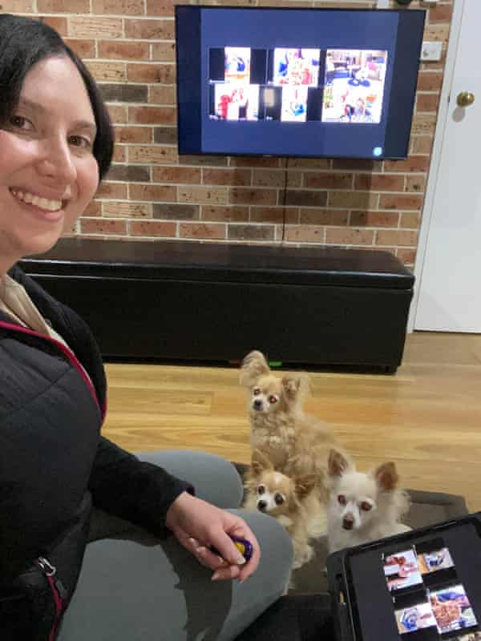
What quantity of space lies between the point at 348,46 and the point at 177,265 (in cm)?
113

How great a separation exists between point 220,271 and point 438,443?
1.06m

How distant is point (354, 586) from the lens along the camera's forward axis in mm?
834

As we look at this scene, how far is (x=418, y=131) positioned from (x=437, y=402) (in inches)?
49.3

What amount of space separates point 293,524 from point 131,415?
85cm

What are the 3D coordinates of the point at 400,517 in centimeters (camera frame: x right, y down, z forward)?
(43, 52, 138)

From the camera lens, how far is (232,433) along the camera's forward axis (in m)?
1.83

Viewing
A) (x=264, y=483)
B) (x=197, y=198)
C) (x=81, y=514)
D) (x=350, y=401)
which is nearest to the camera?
(x=81, y=514)

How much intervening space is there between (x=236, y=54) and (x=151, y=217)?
0.87 metres

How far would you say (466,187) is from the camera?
2484 mm

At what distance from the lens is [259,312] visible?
2.21 m

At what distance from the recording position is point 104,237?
8.78ft

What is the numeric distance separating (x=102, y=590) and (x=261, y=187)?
210cm

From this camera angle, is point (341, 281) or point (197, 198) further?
point (197, 198)

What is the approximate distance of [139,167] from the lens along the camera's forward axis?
2.55 meters

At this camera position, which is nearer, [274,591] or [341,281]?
[274,591]

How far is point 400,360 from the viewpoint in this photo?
2258 millimetres

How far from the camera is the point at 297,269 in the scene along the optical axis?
2.16 meters

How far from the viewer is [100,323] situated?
226cm

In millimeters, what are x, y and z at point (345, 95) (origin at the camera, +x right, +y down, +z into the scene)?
(443, -945, 2180)

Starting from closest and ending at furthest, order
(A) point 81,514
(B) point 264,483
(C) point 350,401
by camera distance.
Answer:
(A) point 81,514, (B) point 264,483, (C) point 350,401

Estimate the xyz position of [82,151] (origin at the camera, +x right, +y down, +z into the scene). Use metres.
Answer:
(-0.21, -0.23, 0.69)

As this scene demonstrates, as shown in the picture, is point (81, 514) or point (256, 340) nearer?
point (81, 514)
